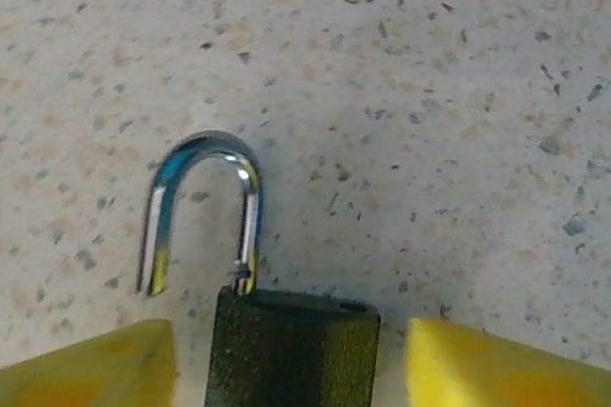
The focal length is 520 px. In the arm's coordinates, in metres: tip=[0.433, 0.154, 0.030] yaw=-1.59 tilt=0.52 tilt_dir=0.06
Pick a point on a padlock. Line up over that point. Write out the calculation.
Padlock: at (291, 366)
Where the gripper would land: (291, 342)
Error right in the image ≈ -0.001 m
Error up in the image ≈ -0.005 m
Image right, in the arm's axes = (cos(yaw), sin(yaw)) = (cos(-1.59), sin(-1.59)) = (-0.019, -1.000)
Image up, in the arm's axes = (-sin(yaw), cos(yaw)) = (1.000, -0.019)
Move = error right × image right + error up × image up = -0.001 × (-0.019, -1.000) + (-0.005) × (1.000, -0.019) = (-0.005, 0.001) m
Goal = tip + move = (0.433, 0.154) + (-0.005, 0.001) = (0.428, 0.155) m
Distance to move = √((-0.005)² + 0.001²) = 0.005 m
Lined up before the move (within 0.02 m)? 0.005 < 0.02, so yes
